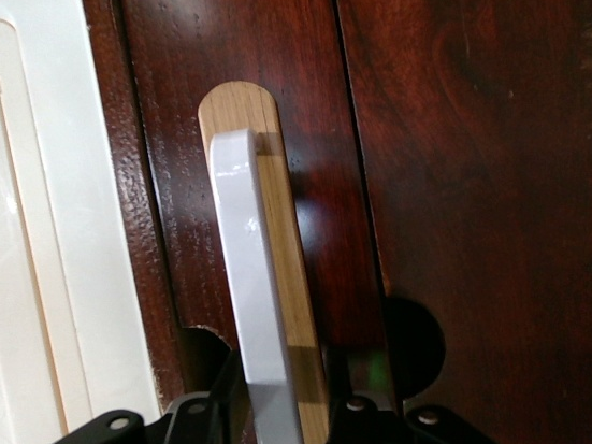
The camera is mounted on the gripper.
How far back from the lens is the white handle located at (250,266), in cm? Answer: Somewhere near 12.9 cm.
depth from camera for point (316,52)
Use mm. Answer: Its depth is about 152 mm.
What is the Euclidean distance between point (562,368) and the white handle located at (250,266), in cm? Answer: About 12.5 cm.
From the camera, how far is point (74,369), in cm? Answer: Looks like 17.4 cm.
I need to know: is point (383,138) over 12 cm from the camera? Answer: Yes.
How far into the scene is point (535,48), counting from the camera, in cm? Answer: Roughly 14.5 cm.
